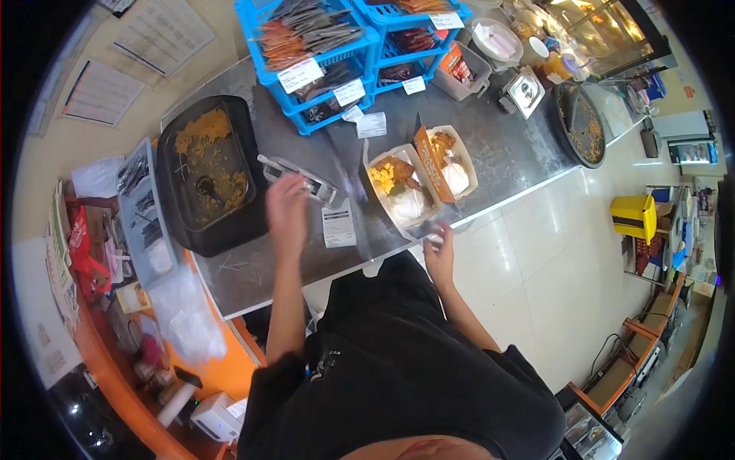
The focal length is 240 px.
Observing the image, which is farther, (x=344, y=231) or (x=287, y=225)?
(x=344, y=231)

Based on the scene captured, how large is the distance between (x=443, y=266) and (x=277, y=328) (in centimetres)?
36.8

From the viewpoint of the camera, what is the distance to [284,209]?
383 millimetres

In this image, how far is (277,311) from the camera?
1.262 feet

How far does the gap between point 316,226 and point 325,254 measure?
0.260ft

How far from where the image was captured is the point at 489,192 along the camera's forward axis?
64.3 centimetres

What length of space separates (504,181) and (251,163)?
768 millimetres

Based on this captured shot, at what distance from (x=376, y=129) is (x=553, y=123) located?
673 millimetres

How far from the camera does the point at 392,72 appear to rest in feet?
1.816

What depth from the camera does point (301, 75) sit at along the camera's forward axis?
0.906 ft

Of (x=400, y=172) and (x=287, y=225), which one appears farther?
(x=400, y=172)

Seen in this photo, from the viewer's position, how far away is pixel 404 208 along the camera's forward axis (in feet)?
1.954

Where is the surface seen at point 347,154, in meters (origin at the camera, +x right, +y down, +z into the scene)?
(-0.071, -0.211, 0.610)

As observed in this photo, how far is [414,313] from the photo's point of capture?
0.433 meters

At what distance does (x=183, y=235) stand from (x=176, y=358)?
22.47 inches

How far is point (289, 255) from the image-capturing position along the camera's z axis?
15.08 inches

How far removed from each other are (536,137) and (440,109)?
0.383 m

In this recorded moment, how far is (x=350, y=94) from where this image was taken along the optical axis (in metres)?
0.415

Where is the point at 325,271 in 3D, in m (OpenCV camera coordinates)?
(-0.138, 0.107, 0.647)

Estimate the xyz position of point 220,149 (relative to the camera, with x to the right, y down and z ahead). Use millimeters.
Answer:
(-467, -254, 576)
